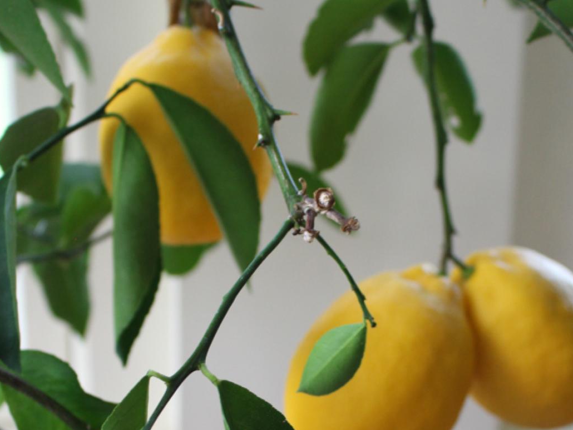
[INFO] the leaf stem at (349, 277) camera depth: 38.8 centimeters.
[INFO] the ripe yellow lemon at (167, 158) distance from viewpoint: 59.4 centimeters.
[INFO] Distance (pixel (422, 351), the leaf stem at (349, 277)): 13.8 centimeters.
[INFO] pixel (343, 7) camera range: 65.0 centimeters.
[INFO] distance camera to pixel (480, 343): 57.1 centimeters.
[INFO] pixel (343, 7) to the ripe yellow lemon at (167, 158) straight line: 12.2 centimeters.
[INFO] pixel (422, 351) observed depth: 52.1 centimeters.
